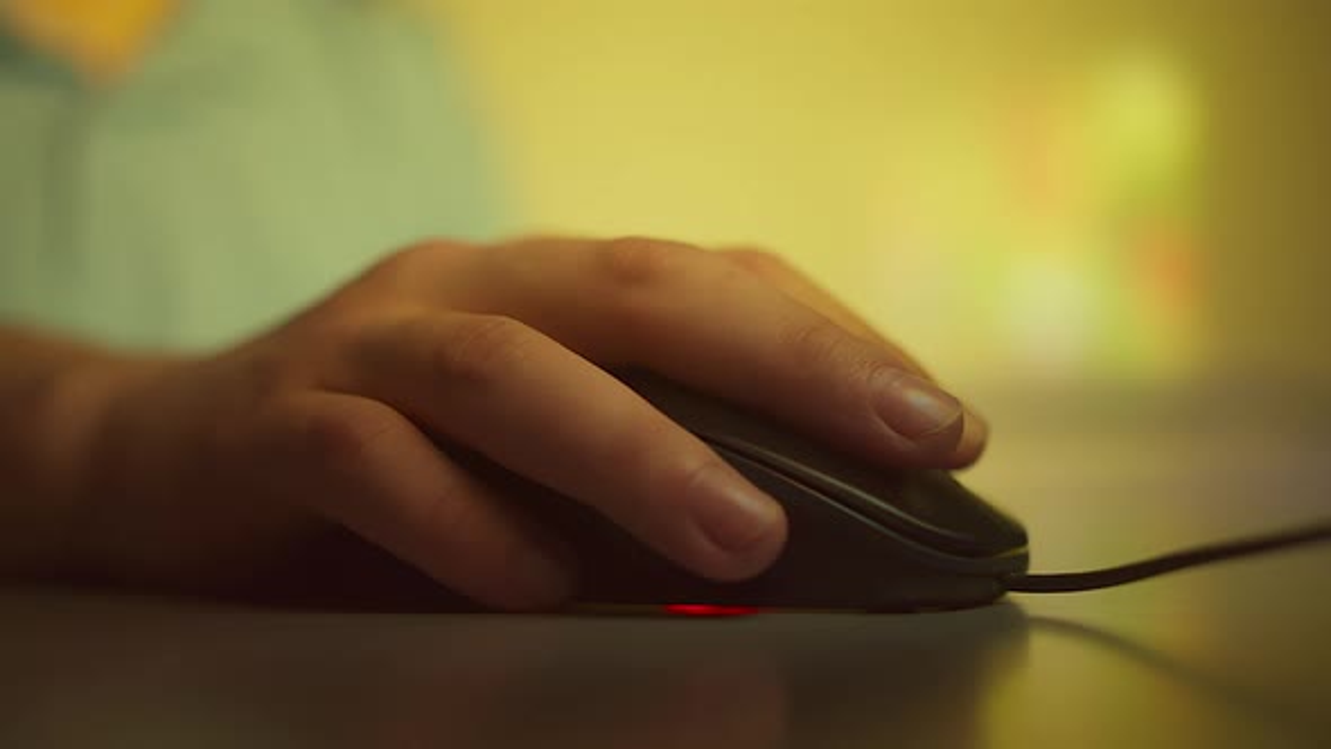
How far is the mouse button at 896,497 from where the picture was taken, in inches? Depth: 12.3 in.
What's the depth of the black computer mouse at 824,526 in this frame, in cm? Looks like 31.0 cm.
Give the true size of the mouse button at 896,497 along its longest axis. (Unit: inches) It comes to about 2.0 in.
